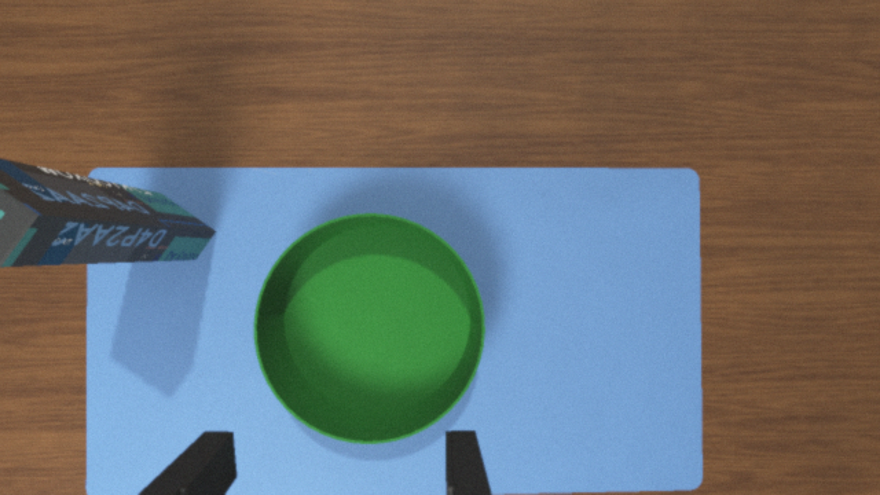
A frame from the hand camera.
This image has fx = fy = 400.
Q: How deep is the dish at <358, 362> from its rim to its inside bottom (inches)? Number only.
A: 1.4
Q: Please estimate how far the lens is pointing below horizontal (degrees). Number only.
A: 88
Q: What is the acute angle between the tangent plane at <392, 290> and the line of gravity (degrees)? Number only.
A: 90
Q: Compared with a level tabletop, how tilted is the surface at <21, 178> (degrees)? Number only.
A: 90
